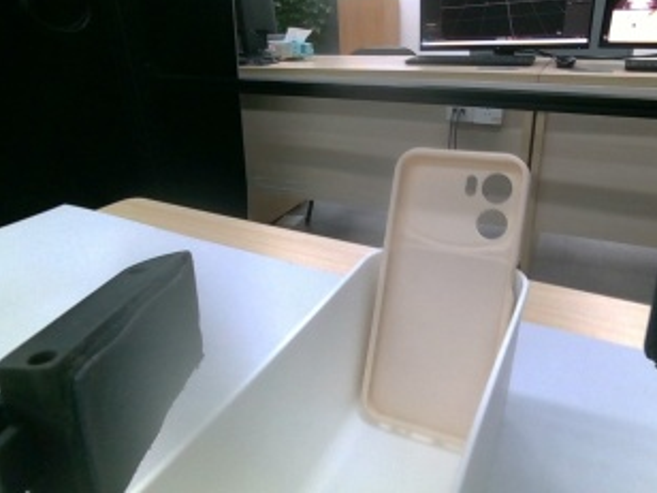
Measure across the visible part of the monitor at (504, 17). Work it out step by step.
True size ~ 58.5 cm
Edges: (421, 17), (591, 17)
Size in pixels = 591 - 421 = 170 px
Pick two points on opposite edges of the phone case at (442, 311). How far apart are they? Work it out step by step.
True size ~ 17.2 cm
Edges: (424, 437), (467, 152)
Size in pixels = sqrt((467 - 424)**2 + (437 - 152)**2) = 288 px
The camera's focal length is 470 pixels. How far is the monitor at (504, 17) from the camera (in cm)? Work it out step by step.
Distance = focal length * true size / size in pixels = 470 * 58.5 / 170 = 161.7 cm
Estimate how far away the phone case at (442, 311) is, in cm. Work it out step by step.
Distance = focal length * true size / size in pixels = 470 * 17.2 / 288 = 28.1 cm
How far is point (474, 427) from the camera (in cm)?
16.3
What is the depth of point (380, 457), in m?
0.265
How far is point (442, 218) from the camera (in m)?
0.282
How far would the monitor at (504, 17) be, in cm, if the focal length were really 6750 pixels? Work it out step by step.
Distance = focal length * true size / size in pixels = 6750 * 58.5 / 170 = 2322.8 cm
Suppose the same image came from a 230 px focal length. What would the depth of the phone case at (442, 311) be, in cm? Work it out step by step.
Distance = focal length * true size / size in pixels = 230 * 17.2 / 288 = 13.7 cm
